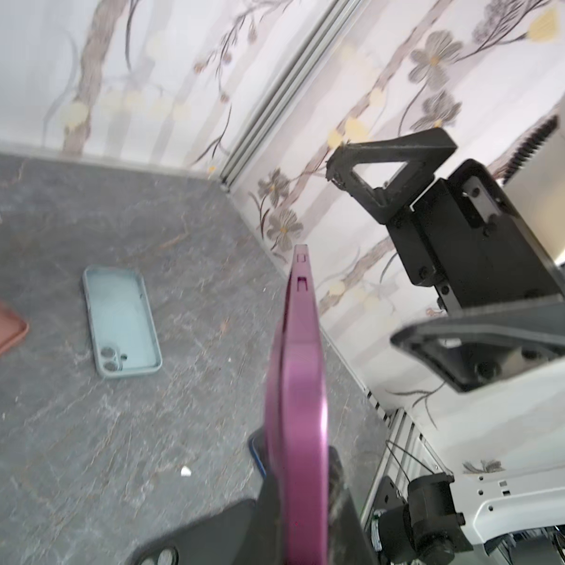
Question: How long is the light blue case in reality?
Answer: 15.2 cm.

